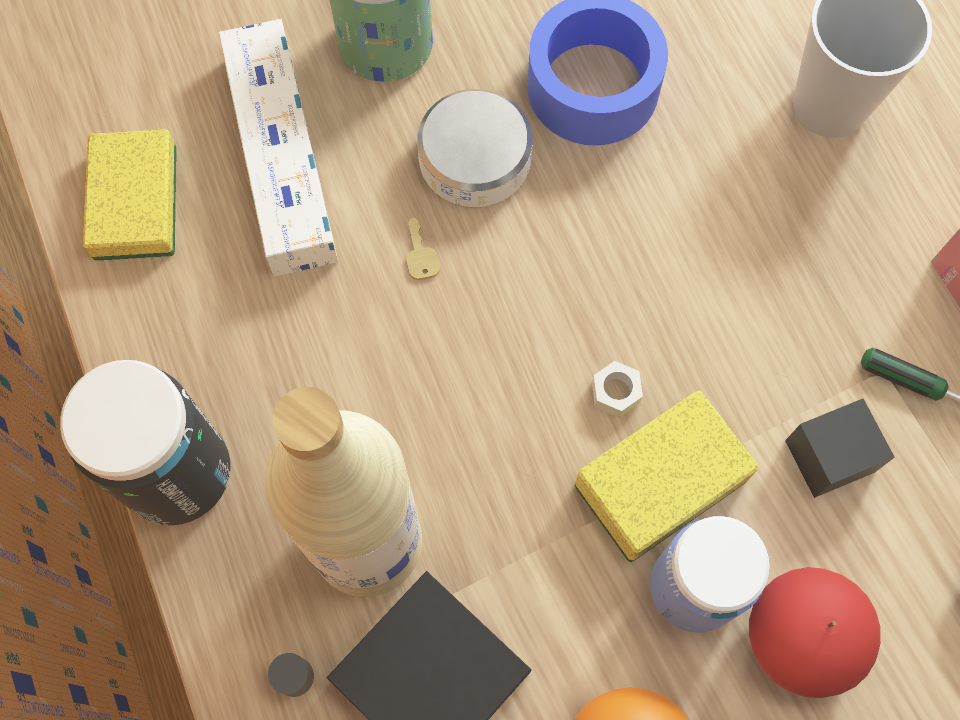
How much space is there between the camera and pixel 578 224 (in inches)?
35.63

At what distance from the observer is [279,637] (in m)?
0.808

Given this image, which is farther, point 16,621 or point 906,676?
point 16,621

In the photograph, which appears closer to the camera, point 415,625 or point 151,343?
point 415,625

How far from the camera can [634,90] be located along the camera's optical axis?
2.909 feet

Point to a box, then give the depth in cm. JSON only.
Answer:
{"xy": [277, 148], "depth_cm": 88.4}

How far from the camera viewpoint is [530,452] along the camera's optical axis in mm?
848

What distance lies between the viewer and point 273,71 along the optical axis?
905 mm

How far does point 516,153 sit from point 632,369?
0.180 meters

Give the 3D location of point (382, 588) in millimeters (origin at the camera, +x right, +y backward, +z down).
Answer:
(-64, -797, 150)

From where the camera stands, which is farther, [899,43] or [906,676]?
[899,43]

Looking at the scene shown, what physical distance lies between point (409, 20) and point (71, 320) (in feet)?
1.074

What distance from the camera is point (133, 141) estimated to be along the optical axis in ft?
2.950

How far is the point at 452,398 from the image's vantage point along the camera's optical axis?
0.861 meters

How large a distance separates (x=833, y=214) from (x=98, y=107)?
0.567 m

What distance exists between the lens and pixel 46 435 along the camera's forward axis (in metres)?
1.665

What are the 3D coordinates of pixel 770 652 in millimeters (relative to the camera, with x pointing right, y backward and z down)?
(179, -749, 181)

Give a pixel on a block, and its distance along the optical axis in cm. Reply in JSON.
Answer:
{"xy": [839, 447], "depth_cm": 80.4}

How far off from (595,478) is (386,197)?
10.72 inches
